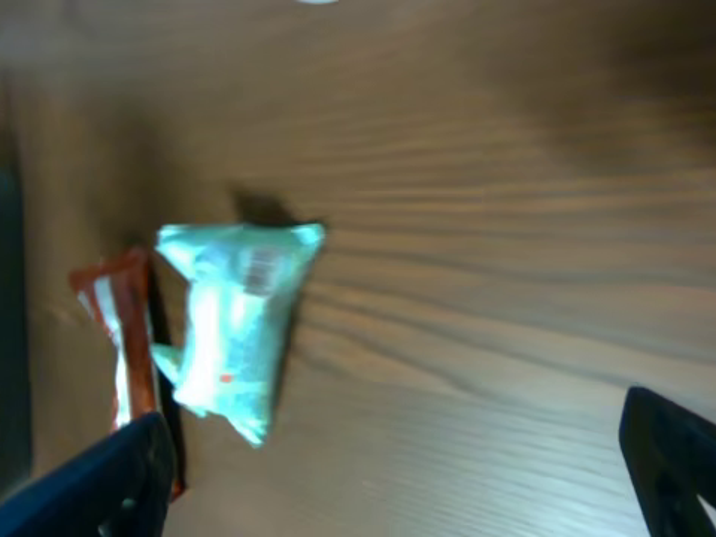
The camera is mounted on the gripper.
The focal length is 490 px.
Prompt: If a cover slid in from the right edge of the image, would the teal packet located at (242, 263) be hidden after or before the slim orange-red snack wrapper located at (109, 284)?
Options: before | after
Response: before

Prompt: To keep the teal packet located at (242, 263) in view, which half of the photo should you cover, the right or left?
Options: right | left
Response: right

